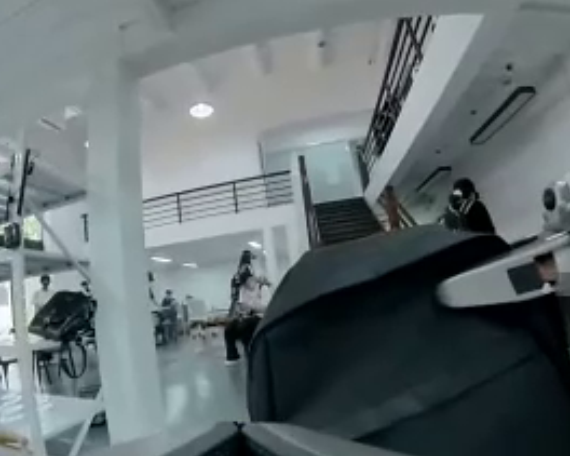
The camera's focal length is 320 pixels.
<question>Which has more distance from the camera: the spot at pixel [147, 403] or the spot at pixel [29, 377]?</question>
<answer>Probably the spot at pixel [147, 403].</answer>
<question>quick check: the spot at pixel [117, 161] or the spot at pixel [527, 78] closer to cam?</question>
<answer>It looks like the spot at pixel [117, 161] is nearer.</answer>
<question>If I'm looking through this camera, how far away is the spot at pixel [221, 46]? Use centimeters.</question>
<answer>Around 181 cm.</answer>
